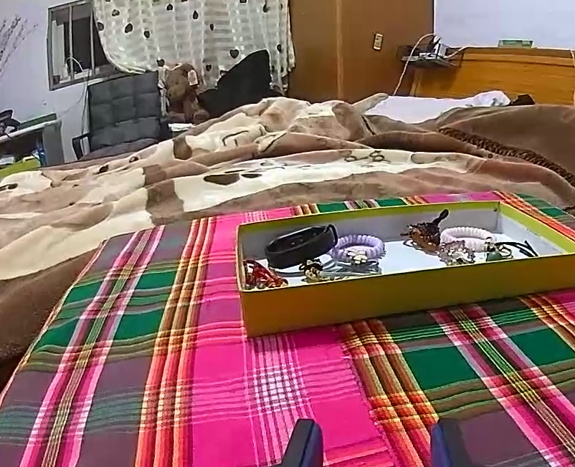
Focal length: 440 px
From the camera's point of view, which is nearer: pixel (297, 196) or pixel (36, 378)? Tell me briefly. Between pixel (297, 196) and pixel (36, 378), the one closer to the camera is pixel (36, 378).
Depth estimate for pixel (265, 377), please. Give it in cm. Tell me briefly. Measured from the camera, pixel (265, 377) is 24.8 centimetres away.
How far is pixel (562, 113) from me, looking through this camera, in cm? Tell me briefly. Looking through the camera, pixel (562, 113) is about 90.9 centimetres away.
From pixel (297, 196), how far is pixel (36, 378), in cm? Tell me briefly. The actual distance between pixel (297, 196) and pixel (36, 378) is close to 61.6 centimetres.
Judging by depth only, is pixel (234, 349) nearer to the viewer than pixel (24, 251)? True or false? true
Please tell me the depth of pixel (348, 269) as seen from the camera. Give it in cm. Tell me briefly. Relative to the camera, pixel (348, 269) sits at a depth of 36.5 centimetres.
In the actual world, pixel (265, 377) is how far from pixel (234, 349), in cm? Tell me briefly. As the crow flies, pixel (265, 377) to pixel (234, 349) is 4.0 centimetres.
